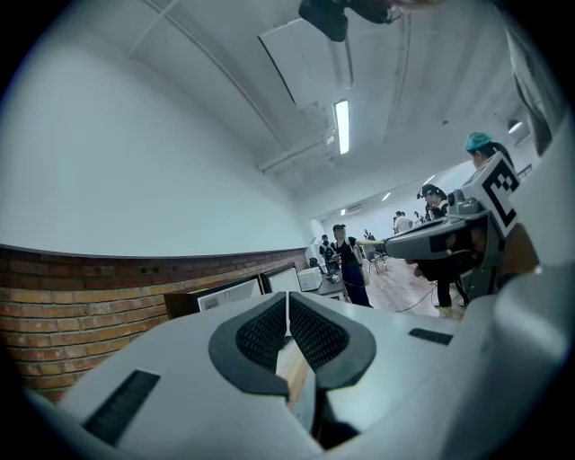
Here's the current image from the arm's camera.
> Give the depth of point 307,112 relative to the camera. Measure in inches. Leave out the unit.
68.8
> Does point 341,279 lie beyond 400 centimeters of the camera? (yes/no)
no
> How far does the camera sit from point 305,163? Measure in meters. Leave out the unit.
2.776
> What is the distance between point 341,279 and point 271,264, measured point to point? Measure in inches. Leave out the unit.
41.5
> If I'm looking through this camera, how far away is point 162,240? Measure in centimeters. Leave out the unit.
55.8
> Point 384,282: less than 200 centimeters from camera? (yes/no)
no
